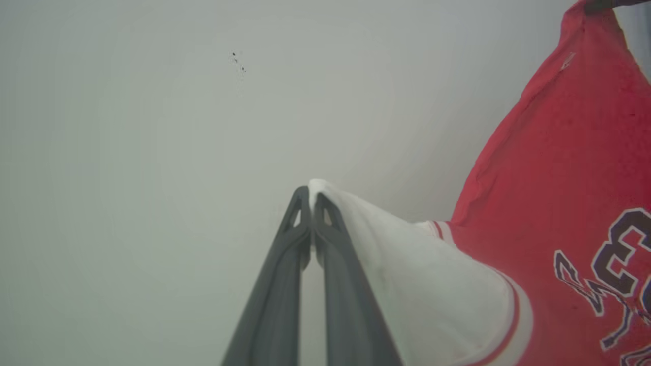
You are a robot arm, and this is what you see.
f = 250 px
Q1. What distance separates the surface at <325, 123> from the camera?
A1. 0.473 m.

